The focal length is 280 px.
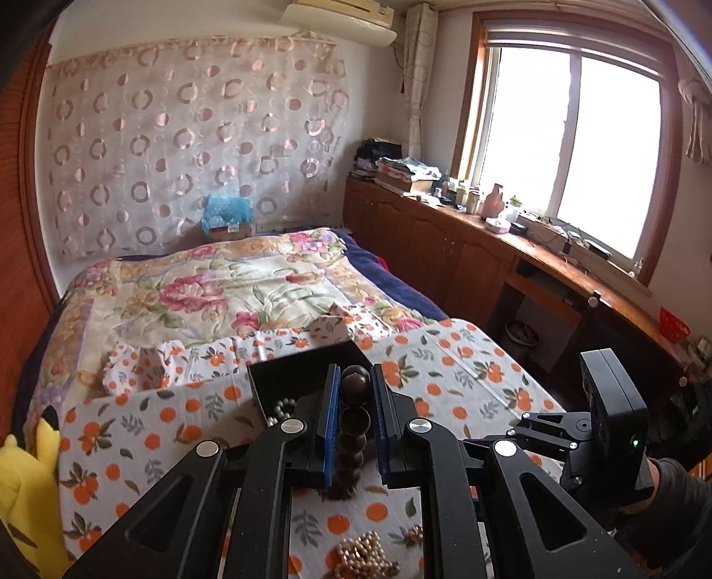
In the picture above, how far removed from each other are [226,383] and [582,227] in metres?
1.828

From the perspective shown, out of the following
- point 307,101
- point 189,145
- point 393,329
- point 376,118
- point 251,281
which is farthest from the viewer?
point 376,118

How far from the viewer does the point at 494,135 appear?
1.570 meters

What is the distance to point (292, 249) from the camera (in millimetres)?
1325

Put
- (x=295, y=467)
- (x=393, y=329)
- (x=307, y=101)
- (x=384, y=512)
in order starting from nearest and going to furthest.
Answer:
(x=295, y=467) → (x=384, y=512) → (x=393, y=329) → (x=307, y=101)

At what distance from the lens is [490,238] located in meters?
1.276

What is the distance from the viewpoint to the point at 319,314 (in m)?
0.913

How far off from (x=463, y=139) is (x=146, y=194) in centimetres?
219.8

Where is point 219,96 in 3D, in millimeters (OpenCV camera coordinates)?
(-891, -1284, 1330)

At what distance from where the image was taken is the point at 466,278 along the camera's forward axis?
1.441m

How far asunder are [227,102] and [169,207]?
2.658 feet

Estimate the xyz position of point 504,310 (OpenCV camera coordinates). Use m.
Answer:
(0.843, 0.108, 1.411)

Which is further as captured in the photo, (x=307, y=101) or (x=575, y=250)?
(x=307, y=101)

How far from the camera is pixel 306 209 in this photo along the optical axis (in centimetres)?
210.4

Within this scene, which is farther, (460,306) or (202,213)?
(202,213)

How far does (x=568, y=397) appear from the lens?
65.8 cm

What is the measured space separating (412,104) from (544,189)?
1.131 meters

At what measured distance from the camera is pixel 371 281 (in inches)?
45.78

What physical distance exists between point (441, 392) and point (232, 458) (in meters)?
0.329

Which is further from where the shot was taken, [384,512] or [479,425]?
[479,425]

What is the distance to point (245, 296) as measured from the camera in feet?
3.093

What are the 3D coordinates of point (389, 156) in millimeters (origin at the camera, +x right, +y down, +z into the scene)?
(254, -1020, 1949)

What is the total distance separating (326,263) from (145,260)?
2.904 ft
